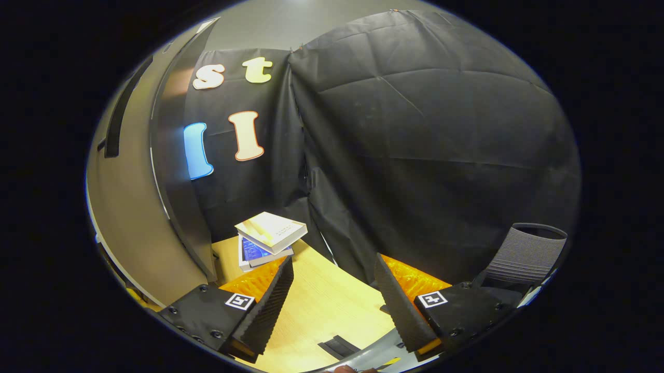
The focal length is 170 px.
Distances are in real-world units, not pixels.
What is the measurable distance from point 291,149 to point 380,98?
57.8 centimetres

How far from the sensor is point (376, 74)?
45.4cm

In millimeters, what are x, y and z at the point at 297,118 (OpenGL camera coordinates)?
(-203, 466, -847)

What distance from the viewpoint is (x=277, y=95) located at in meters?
0.81

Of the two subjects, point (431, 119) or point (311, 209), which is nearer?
point (431, 119)

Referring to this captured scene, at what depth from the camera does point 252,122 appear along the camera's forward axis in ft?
2.42

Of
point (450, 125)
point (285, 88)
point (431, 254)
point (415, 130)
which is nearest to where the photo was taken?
point (450, 125)

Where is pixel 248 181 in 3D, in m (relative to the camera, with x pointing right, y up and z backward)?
(-0.434, 0.051, -0.768)

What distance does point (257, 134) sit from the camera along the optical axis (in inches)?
30.32

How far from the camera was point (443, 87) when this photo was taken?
32.6 centimetres

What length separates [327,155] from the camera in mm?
771

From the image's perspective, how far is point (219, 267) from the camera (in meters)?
0.45

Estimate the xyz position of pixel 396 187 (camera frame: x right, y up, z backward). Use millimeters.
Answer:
(233, 12, -566)

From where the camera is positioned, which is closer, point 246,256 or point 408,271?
point 408,271

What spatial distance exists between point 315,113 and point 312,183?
0.43 metres

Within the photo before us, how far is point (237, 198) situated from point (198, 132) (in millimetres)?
422

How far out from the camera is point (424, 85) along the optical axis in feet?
1.20

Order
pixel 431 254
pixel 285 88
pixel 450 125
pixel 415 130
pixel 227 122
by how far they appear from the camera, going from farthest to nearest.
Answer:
pixel 285 88
pixel 227 122
pixel 431 254
pixel 415 130
pixel 450 125

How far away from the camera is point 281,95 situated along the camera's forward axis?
824 mm

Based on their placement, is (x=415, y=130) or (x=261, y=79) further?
(x=261, y=79)

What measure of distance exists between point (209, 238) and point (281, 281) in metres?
0.50

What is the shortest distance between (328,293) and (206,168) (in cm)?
72.8

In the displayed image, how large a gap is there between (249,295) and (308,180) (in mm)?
878
